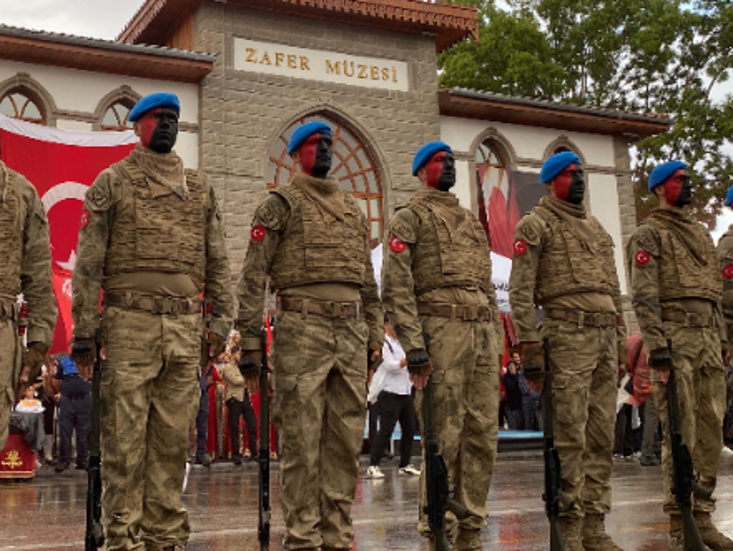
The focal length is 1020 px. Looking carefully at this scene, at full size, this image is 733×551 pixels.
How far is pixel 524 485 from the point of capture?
12024mm

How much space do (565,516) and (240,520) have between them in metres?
3.27

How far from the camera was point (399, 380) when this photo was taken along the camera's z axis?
13.7 metres

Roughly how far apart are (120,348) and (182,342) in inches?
12.1

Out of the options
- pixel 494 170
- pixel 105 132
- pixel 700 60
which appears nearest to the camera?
pixel 105 132

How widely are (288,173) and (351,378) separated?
1548 centimetres

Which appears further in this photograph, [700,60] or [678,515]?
[700,60]

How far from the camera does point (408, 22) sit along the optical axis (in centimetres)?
2166

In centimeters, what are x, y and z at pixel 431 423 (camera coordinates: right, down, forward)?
(35, 81, 567)

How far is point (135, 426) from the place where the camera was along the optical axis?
188 inches

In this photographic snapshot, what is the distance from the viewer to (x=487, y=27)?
33.5 metres

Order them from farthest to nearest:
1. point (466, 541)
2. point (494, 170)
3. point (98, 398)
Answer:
point (494, 170), point (466, 541), point (98, 398)

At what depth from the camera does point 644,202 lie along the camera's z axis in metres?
33.7

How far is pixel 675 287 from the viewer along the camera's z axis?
706cm

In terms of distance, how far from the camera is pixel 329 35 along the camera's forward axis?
21.2 metres

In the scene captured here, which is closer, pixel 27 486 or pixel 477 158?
pixel 27 486

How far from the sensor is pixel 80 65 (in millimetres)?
18551

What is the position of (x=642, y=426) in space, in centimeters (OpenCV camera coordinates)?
(426, 235, 1651)

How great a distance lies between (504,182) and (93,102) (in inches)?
363

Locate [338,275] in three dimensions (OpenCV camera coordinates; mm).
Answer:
(-154, 0, 5511)

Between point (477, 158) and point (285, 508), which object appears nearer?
point (285, 508)

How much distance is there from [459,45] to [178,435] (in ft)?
98.9

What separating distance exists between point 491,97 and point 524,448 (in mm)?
7877
